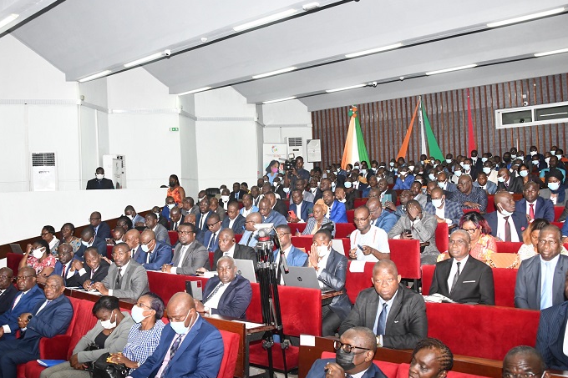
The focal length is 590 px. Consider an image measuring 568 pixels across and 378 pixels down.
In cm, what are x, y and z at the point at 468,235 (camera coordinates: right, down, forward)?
(144, 37, 469)

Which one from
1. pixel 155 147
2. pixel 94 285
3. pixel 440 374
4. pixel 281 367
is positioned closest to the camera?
pixel 440 374

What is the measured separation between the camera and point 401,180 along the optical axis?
13206mm

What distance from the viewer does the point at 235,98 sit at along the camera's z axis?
55.2 feet

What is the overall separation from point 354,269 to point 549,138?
12371 mm

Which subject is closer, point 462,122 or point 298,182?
point 298,182

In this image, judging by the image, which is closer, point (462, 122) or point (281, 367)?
point (281, 367)

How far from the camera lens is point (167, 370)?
3912 millimetres

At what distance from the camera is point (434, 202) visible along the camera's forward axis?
7812 mm

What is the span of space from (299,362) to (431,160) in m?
12.5

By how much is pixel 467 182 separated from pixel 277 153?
9704 mm

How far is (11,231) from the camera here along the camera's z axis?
1083cm

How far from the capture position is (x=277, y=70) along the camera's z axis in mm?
12992

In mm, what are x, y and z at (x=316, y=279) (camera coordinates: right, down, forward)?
(273, 776, 5065)

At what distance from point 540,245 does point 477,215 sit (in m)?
1.62

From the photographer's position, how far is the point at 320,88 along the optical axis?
51.6ft

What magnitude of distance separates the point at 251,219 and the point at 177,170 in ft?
28.2

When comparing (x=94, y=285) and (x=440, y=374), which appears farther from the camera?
(x=94, y=285)

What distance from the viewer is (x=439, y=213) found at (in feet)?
26.1

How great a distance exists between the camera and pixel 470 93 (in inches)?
672

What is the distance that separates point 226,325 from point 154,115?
11.6 meters

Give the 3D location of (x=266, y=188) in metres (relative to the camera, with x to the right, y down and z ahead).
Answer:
(-0.34, -0.02, 11.31)

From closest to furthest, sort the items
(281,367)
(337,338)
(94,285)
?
1. (337,338)
2. (281,367)
3. (94,285)
